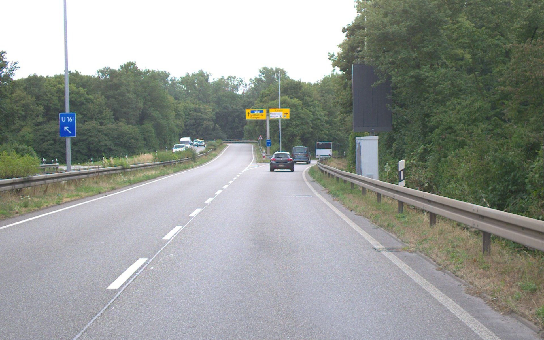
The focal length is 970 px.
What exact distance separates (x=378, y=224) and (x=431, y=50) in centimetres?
1969

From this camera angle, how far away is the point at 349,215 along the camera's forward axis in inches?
878

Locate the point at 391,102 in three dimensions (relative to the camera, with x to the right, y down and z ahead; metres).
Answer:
(5.29, -2.75, 42.32)

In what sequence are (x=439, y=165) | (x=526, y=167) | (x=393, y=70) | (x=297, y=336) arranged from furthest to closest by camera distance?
(x=393, y=70) > (x=439, y=165) > (x=526, y=167) > (x=297, y=336)

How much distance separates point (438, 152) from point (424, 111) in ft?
5.98

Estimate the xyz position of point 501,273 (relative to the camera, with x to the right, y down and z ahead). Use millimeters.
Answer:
(2603, 1196, 10906)

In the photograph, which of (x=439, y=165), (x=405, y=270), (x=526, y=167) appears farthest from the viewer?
(x=439, y=165)

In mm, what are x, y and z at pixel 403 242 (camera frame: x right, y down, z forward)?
(2212, 1248, 16060)

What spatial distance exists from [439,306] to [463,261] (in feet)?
9.53

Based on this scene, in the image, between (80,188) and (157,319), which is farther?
(80,188)

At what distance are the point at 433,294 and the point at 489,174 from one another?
1715cm

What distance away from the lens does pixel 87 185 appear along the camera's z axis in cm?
3538

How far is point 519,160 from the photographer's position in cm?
2525

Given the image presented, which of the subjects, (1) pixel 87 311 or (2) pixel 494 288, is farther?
(2) pixel 494 288

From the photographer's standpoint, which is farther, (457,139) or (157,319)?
(457,139)

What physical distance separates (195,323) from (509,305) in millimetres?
3029

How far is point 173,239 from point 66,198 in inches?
481

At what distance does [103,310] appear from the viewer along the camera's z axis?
9.16m

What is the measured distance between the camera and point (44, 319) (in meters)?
8.69

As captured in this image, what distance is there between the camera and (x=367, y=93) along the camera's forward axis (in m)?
42.4

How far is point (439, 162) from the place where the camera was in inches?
1376

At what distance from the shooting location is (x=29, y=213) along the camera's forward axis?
22223 millimetres

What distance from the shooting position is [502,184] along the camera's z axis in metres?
25.6
